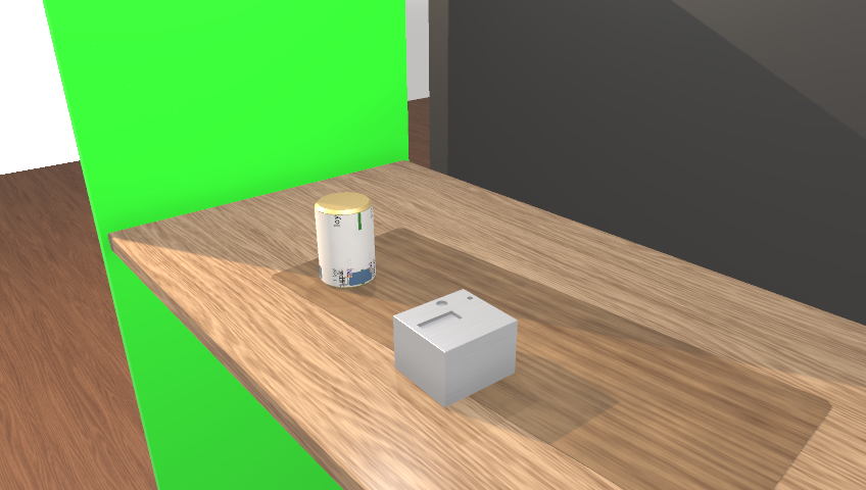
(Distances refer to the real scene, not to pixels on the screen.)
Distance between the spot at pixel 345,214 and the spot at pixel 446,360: 0.272 metres
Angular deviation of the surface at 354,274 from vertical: 0 degrees
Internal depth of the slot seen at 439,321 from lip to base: 0.004 metres
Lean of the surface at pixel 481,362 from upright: 0 degrees
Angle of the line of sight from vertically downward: 66 degrees
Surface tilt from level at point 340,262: 90 degrees
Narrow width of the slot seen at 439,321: 0.018 metres
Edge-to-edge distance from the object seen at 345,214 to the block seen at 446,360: 0.174 metres
